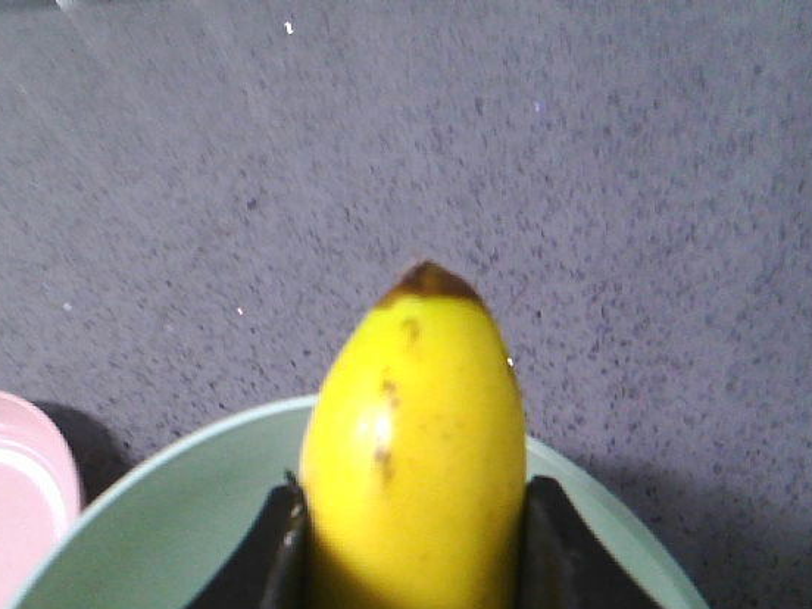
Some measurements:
- Determine the axial distance between the fingertips and the plate near column 159, row 533. Roughly is fine. Tell me briefly.
- About 4 inches.
- does the tool need to go right to center on the plate near column 159, row 533
Reply YES or NO.
- NO
